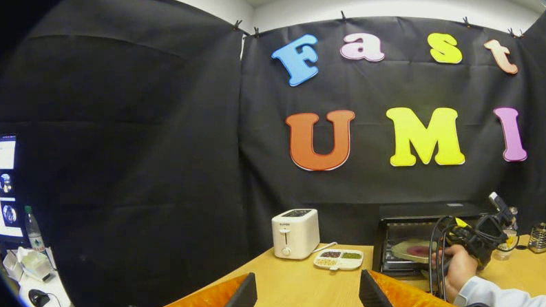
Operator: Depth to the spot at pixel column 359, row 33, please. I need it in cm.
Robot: 95.0 centimeters.
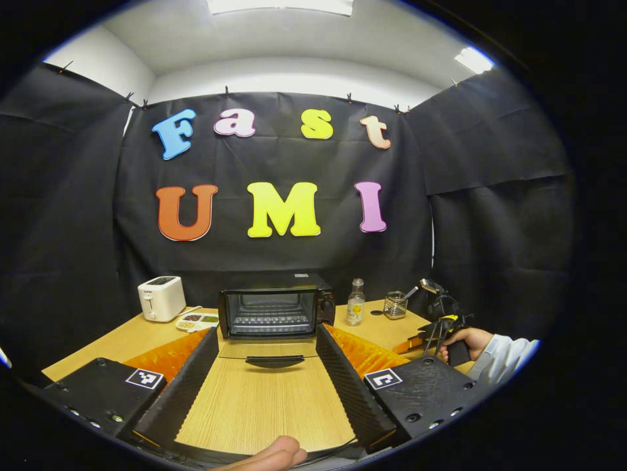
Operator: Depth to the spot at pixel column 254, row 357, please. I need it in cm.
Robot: 36.5 centimeters.
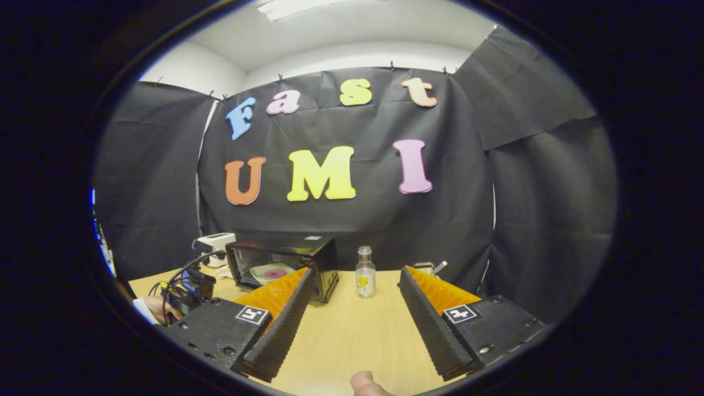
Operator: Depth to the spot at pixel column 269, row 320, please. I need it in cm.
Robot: 6.3 centimeters.
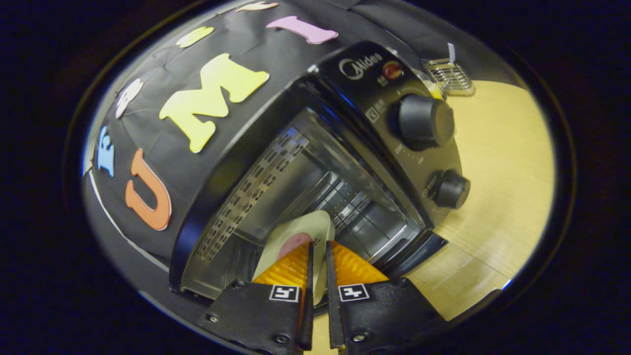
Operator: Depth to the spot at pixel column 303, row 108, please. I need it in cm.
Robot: 6.7 centimeters.
